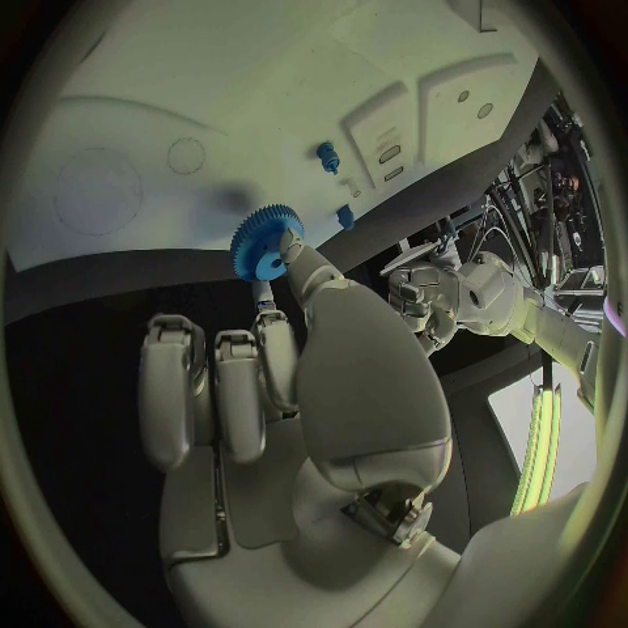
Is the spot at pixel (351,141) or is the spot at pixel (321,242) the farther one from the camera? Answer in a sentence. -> Checking the spot at pixel (351,141) against the spot at pixel (321,242), the farther from the camera turns out to be the spot at pixel (321,242).
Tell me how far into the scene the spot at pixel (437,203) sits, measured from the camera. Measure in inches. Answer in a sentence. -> The distance between the lens and the spot at pixel (437,203) is 12.6 in.
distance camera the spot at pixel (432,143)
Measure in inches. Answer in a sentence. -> The range from the camera to the spot at pixel (432,143) is 4.8 in.
